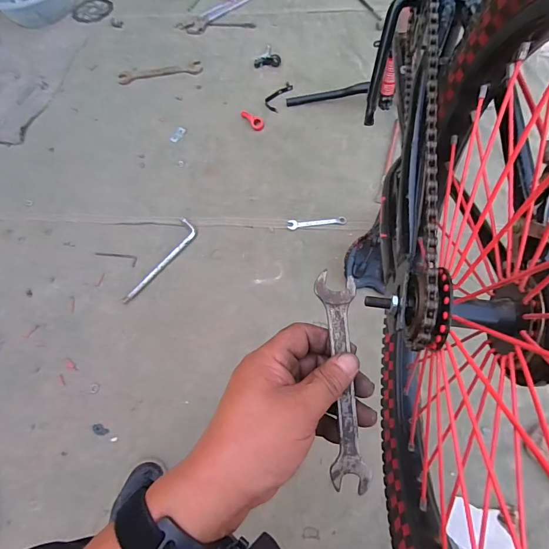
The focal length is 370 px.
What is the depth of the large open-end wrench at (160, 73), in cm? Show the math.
Opposite edges: (118, 80), (202, 66)
True size across the view ≈ 26.4 cm
Apparent size = √((202 - 118)² + (80 - 66)²) = 85 px
Depth = focal length · true size / apparent size = 370 · 26.4 / 85 = 114.9 cm
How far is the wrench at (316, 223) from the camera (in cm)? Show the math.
Opposite edges: (286, 225), (346, 222)
True size across the view ≈ 15.0 cm
Apparent size = √((346 - 286)² + (225 - 222)²) = 60 px
Depth = focal length · true size / apparent size = 370 · 15.0 / 60 = 92.5 cm
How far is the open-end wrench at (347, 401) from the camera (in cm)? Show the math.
Opposite edges: (323, 270), (340, 488)
True size across the view ≈ 16.1 cm
Apparent size = √((340 - 323)² + (488 - 270)²) = 219 px
Depth = focal length · true size / apparent size = 370 · 16.1 / 219 = 27.2 cm
